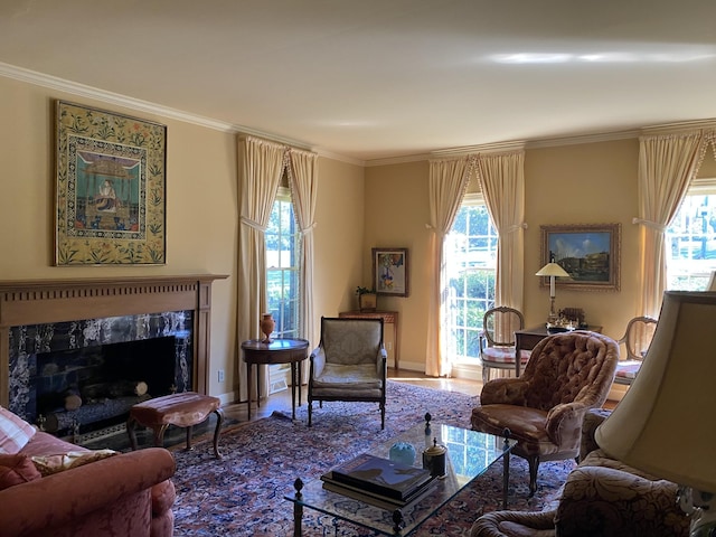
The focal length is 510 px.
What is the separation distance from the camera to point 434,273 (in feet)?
21.5

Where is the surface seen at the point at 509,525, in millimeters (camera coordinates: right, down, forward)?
(560, 948, 1884)

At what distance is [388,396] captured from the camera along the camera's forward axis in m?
5.53

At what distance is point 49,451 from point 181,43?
2490mm

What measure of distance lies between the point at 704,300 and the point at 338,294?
6.03 meters

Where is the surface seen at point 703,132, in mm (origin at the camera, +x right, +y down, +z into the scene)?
(3310, -1304, 4895)

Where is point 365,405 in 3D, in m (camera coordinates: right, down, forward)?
(0.07, 1.40, 5.22)

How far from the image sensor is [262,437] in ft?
13.9

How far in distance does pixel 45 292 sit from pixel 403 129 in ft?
11.8

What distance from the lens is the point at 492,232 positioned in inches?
248

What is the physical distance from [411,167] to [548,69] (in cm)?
334

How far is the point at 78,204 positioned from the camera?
13.2 feet

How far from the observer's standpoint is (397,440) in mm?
3180

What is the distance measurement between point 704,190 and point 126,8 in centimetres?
520

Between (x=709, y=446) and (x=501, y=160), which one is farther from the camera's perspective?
(x=501, y=160)

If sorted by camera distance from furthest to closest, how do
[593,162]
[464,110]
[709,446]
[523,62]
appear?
[593,162]
[464,110]
[523,62]
[709,446]

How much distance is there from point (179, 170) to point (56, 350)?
6.27ft

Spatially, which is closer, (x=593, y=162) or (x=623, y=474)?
(x=623, y=474)

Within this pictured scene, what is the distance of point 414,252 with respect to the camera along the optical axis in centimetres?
684

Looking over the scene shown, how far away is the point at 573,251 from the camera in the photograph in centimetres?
561

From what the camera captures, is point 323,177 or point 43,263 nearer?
point 43,263

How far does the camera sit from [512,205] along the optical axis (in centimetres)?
591

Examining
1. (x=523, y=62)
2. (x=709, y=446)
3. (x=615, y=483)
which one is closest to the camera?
(x=709, y=446)
